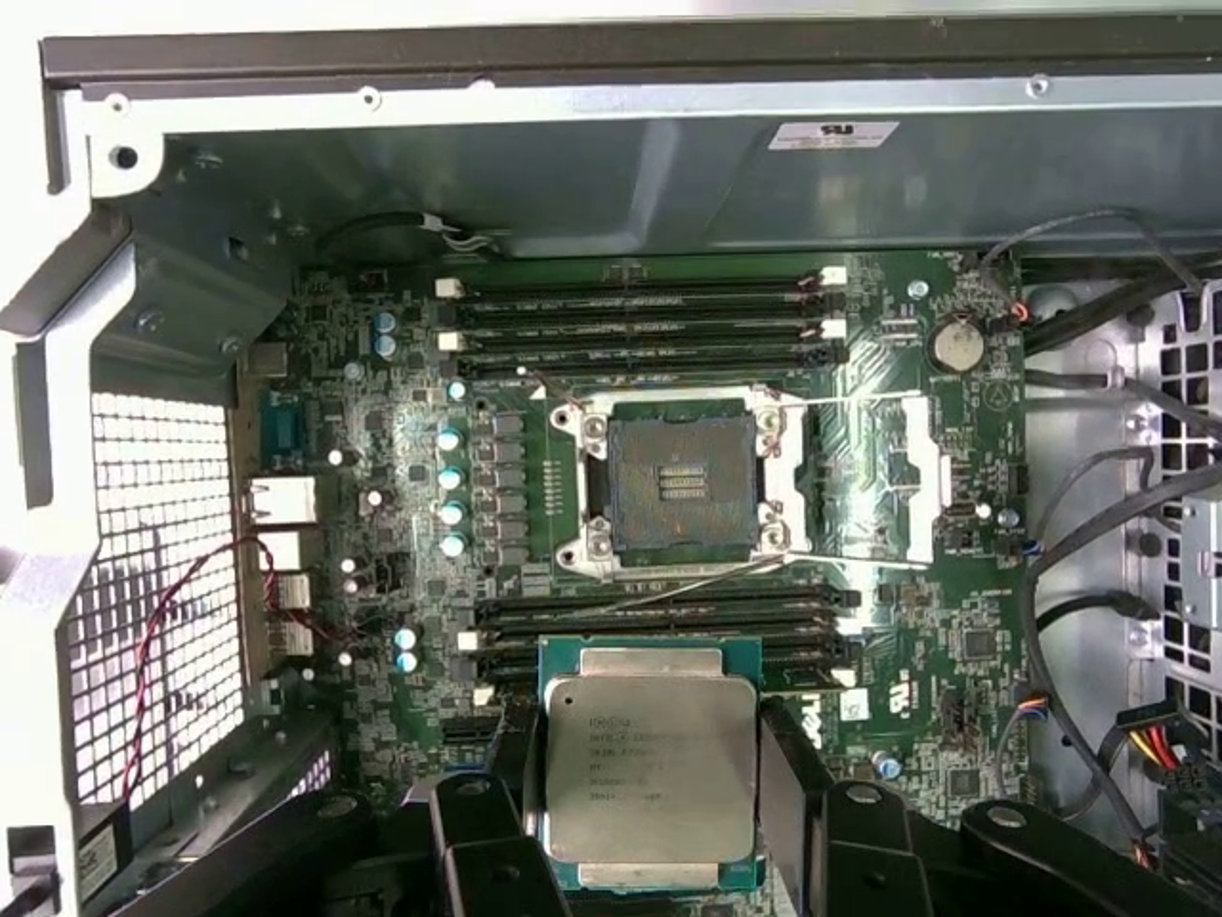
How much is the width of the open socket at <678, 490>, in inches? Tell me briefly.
The open socket at <678, 490> has a width of 3.4 inches.
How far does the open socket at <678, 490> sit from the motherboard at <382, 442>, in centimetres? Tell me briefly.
Straight-line distance, the motherboard at <382, 442> to the open socket at <678, 490>: 12.0 centimetres.
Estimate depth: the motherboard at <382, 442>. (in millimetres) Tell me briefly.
The distance from the camera to the motherboard at <382, 442> is 303 millimetres.
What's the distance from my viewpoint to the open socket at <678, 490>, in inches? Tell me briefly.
From where the picture was taken, the open socket at <678, 490> is about 12.0 inches away.
